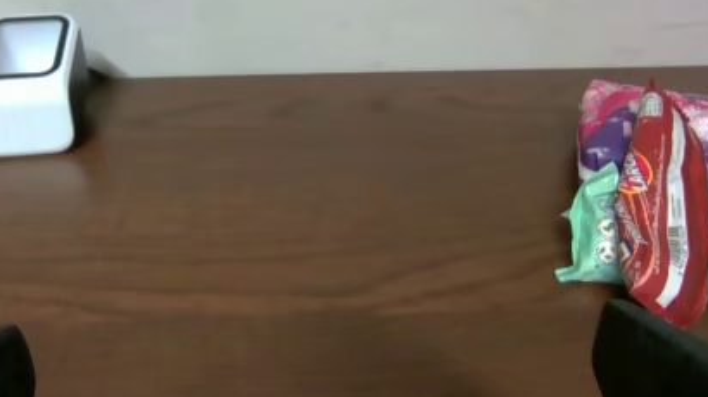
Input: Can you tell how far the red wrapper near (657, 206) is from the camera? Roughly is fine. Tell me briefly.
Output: Close to 0.32 meters.
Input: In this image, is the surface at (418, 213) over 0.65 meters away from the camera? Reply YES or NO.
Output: NO
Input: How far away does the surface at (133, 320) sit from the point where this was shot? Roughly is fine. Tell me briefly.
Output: It's 0.31 meters away.
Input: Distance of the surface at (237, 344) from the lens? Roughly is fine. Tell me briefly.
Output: Estimated at 0.30 meters.
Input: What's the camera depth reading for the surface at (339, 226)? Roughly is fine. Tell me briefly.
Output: Maybe 0.39 meters.
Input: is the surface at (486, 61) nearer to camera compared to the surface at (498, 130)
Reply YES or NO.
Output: NO
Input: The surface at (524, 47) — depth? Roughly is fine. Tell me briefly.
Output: 0.60 meters.
